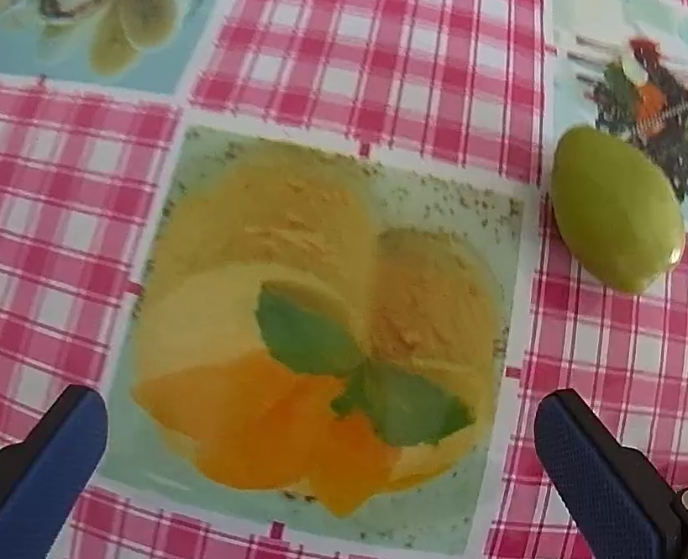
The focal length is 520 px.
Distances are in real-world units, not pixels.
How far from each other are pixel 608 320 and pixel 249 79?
0.147m

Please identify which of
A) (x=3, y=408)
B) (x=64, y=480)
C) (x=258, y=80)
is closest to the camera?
(x=64, y=480)

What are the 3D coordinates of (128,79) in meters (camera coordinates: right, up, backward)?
(-0.076, 0.070, -0.161)

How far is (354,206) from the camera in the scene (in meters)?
0.157

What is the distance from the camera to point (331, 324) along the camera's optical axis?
15.0 centimetres

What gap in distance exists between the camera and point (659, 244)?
0.129 metres

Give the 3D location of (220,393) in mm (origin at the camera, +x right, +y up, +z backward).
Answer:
(-35, -33, -143)

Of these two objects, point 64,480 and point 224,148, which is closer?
point 64,480

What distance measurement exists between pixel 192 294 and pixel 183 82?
74mm

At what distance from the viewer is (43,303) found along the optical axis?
14.4 cm

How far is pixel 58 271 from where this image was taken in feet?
0.480

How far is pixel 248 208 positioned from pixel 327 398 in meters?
0.062

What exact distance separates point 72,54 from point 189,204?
0.083 m

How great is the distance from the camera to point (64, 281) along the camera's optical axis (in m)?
0.146

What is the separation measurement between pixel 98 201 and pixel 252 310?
6.3cm

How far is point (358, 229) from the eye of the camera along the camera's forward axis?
0.512 feet

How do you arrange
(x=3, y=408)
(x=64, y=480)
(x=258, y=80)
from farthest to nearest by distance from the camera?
(x=258, y=80) > (x=3, y=408) > (x=64, y=480)

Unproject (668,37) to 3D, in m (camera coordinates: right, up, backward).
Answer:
(0.153, 0.107, -0.185)

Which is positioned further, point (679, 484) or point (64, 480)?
point (679, 484)

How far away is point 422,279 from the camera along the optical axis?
15.4 centimetres

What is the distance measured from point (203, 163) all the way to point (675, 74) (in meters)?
0.202

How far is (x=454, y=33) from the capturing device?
0.573 feet

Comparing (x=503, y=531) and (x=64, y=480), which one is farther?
(x=503, y=531)
